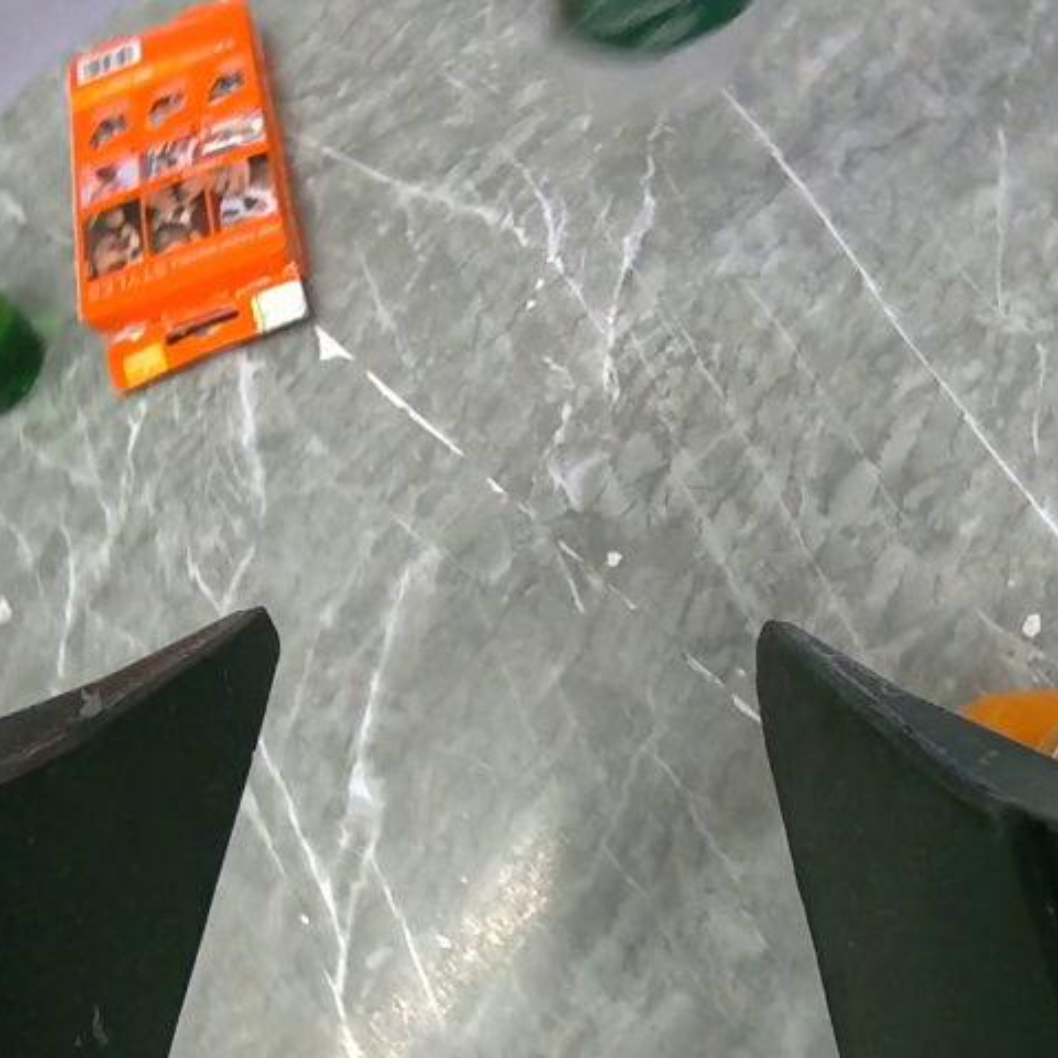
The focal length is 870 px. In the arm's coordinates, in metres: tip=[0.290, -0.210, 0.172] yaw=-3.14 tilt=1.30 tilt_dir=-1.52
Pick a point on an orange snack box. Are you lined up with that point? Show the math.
Orange snack box: pixel (188, 247)
Spot straight below the gripper: (614, 774)
Offset right in the image ≈ -0.182 m
Offset up in the image ≈ 0.224 m
Image right, in the arm's axes = (cos(yaw), sin(yaw)) = (cos(-3.14), sin(-3.14)) = (-1.000, -0.002)
Image up, in the arm's axes = (-sin(yaw), cos(yaw)) = (0.002, -1.000)
Move = offset right × image right + offset up × image up = -0.182 × (-1.000, -0.002) + 0.224 × (0.002, -1.000) = (0.182, -0.224) m
New position = tip + move = (0.290, -0.210) + (0.182, -0.224) = (0.472, -0.434) m
Length of the move = √(0.182² + (-0.224)²) = 0.289 m
Lined up (within 0.02 m)? 0.289 ≥ 0.02, so no
